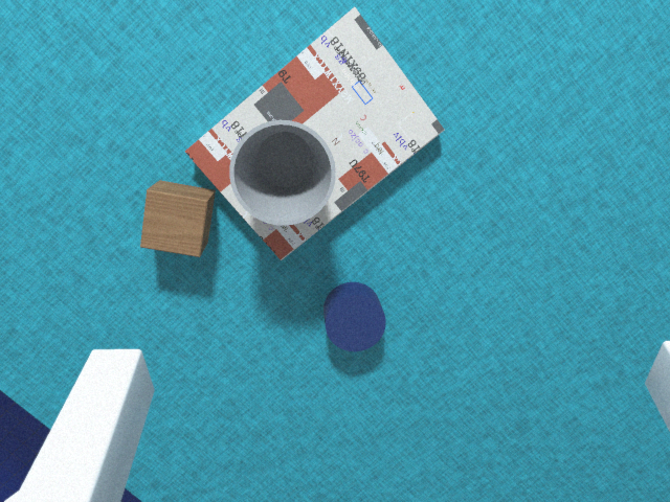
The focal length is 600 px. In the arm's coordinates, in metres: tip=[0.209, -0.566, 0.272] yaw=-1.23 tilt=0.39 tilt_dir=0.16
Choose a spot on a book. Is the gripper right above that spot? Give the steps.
Book: pixel (341, 109)
Going straight down, the gripper lands at: (324, 161)
Offset right in the picture ≈ 0.017 m
Offset up in the picture ≈ 0.033 m
Picture right, in the arm's axes = (cos(yaw), sin(yaw)) = (cos(-1.23), sin(-1.23)) = (0.334, -0.942)
Picture up, in the arm's axes = (-sin(yaw), cos(yaw)) = (0.942, 0.334)
Move = offset right × picture right + offset up × picture up = 0.017 × (0.334, -0.942) + 0.033 × (0.942, 0.334) = (0.037, -0.005) m
Goal = tip + move = (0.209, -0.566) + (0.037, -0.005) = (0.246, -0.571) m
Distance to move = √(0.037² + (-0.005)²) = 0.037 m
Lined up (within 0.02 m)? 0.037 ≥ 0.02, so no
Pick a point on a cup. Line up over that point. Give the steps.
Cup: pixel (282, 173)
Going straight down, the gripper lands at: (324, 161)
Offset right in the picture ≈ -0.032 m
Offset up in the picture ≈ -0.015 m
Picture right, in the arm's axes = (cos(yaw), sin(yaw)) = (cos(-1.23), sin(-1.23)) = (0.334, -0.942)
Picture up, in the arm's axes = (-sin(yaw), cos(yaw)) = (0.942, 0.334)
Move = offset right × picture right + offset up × picture up = -0.032 × (0.334, -0.942) + (-0.015) × (0.942, 0.334) = (-0.025, 0.025) m
Goal = tip + move = (0.209, -0.566) + (-0.025, 0.025) = (0.184, -0.541) m
Distance to move = √((-0.025)² + 0.025²) = 0.035 m
Already lined up (within 0.02 m)? 0.035 ≥ 0.02, so no
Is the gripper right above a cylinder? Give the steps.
Cylinder: pixel (354, 317)
Going straight down, the gripper lands at: (324, 161)
Offset right in the picture ≈ 0.024 m
Offset up in the picture ≈ -0.139 m
Picture right, in the arm's axes = (cos(yaw), sin(yaw)) = (cos(-1.23), sin(-1.23)) = (0.334, -0.942)
Picture up, in the arm's axes = (-sin(yaw), cos(yaw)) = (0.942, 0.334)
Move = offset right × picture right + offset up × picture up = 0.024 × (0.334, -0.942) + (-0.139) × (0.942, 0.334) = (-0.123, -0.069) m
Goal = tip + move = (0.209, -0.566) + (-0.123, -0.069) = (0.086, -0.635) m
Distance to move = √((-0.123)² + (-0.069)²) = 0.141 m
Lined up (within 0.02 m)? 0.141 ≥ 0.02, so no
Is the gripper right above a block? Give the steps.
Block: pixel (177, 218)
Going straight down, the gripper lands at: (324, 161)
Offset right in the picture ≈ -0.113 m
Offset up in the picture ≈ -0.045 m
Picture right, in the arm's axes = (cos(yaw), sin(yaw)) = (cos(-1.23), sin(-1.23)) = (0.334, -0.942)
Picture up, in the arm's axes = (-sin(yaw), cos(yaw)) = (0.942, 0.334)
Move = offset right × picture right + offset up × picture up = -0.113 × (0.334, -0.942) + (-0.045) × (0.942, 0.334) = (-0.080, 0.091) m
Goal = tip + move = (0.209, -0.566) + (-0.080, 0.091) = (0.129, -0.475) m
Distance to move = √((-0.080)² + 0.091²) = 0.121 m
Lined up (within 0.02 m)? 0.121 ≥ 0.02, so no
